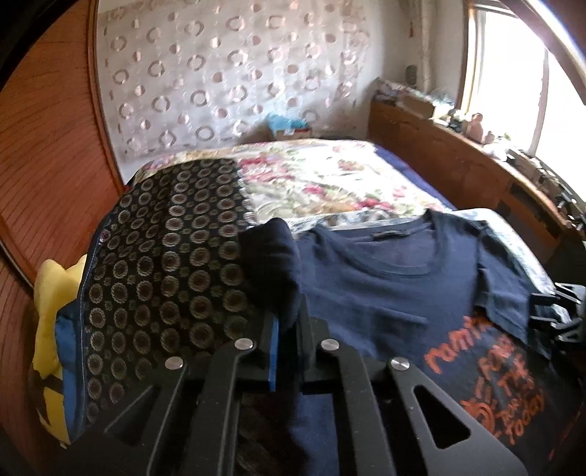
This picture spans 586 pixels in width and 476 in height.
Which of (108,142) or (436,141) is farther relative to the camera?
(436,141)

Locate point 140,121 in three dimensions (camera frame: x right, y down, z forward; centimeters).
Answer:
(-118.4, -100.6, 133.4)

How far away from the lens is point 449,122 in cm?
122.1

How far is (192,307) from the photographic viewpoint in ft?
0.438

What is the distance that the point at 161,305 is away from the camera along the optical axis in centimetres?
13.3

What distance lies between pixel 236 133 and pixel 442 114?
1.684 m

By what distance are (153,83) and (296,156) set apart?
4.376 feet

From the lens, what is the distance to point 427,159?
4.476 feet

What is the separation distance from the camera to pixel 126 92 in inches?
43.83

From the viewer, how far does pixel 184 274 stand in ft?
0.483

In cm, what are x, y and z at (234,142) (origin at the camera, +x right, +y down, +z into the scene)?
(-43.7, -86.9, 172.1)

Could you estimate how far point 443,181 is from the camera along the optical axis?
4.205 feet

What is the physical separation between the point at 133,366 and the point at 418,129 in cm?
192.1

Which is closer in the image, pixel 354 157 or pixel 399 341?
pixel 399 341

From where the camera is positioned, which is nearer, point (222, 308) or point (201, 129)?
point (222, 308)

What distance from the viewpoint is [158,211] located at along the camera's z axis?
18.7cm

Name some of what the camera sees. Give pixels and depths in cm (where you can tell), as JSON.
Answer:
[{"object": "yellow-and-blue pillow", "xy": [52, 310]}, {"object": "dark patterned cushion", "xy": [165, 264], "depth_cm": 15.1}]

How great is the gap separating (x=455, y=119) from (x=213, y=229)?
1.997 meters
